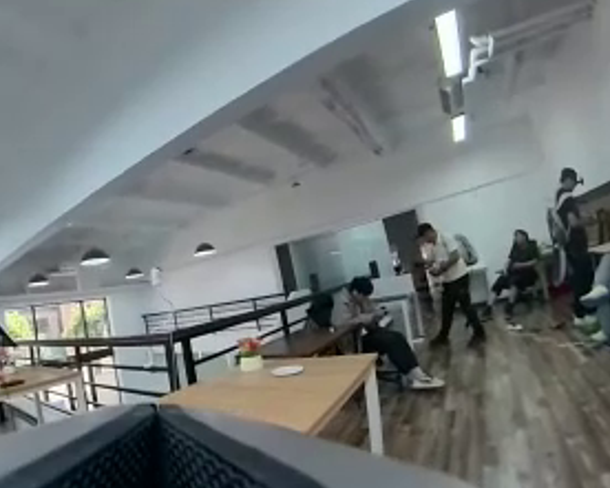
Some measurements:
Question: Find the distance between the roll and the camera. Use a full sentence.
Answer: I don't see any roll in this image.

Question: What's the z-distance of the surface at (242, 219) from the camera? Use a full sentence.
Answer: In this image, the depth of the surface at (242, 219) is roughly 8.48m.

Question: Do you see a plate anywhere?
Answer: Yes

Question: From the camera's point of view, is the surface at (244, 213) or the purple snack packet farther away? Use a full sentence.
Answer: I don't see the purple snack packet anywhere in the frame.

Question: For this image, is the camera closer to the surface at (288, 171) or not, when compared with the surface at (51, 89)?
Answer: No

